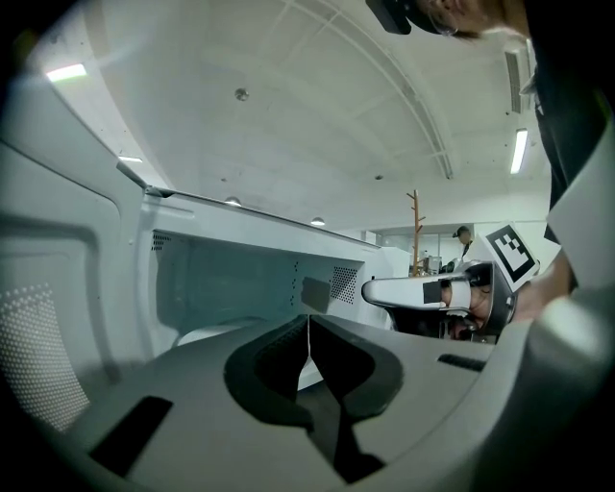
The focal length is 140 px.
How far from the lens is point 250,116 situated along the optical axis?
223.6 centimetres

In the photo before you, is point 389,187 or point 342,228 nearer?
point 389,187

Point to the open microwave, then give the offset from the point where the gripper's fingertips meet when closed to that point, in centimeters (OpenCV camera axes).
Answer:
(241, 274), offset (-17.6, 1.9, 24.1)

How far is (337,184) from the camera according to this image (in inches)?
180.47

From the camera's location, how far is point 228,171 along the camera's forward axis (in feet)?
12.701

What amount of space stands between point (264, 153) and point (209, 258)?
4035mm

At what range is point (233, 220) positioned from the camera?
0.122 meters

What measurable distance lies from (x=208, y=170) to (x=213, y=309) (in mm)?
5085

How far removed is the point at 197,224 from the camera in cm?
10.6

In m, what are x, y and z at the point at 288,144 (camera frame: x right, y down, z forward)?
(-0.447, -2.452, 3.071)

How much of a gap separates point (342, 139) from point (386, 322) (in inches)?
141.78

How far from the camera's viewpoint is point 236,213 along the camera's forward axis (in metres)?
0.123

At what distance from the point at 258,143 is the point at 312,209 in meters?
3.578

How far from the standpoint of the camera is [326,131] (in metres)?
2.581

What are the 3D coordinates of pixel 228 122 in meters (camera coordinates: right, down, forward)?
(-1.671, -2.623, 2.296)

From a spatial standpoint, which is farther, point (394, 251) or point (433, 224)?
point (433, 224)

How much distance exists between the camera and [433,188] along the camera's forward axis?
3115 millimetres

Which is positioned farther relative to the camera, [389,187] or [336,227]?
[336,227]
